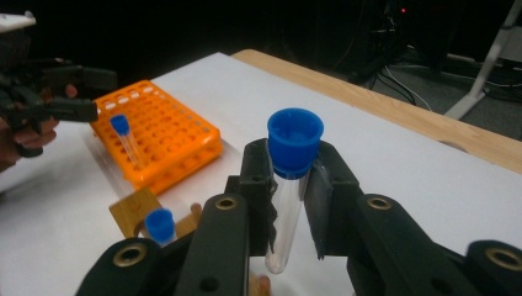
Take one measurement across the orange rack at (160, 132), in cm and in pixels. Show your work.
Actual size ~ 12.3 cm
Edge pixels: (114, 157), (187, 108)
Size in pixels = sqrt((187 - 114)**2 + (157 - 108)**2) = 88 px
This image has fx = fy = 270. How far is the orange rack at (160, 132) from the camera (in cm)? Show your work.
Depth = focal length * actual size / size in pixels = 270 * 12.3 / 88 = 37.7 cm
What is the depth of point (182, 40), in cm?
118.0
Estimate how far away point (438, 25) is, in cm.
148.6
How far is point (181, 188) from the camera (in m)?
0.349
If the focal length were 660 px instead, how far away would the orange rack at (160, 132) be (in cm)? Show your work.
Depth = focal length * actual size / size in pixels = 660 * 12.3 / 88 = 92.3 cm
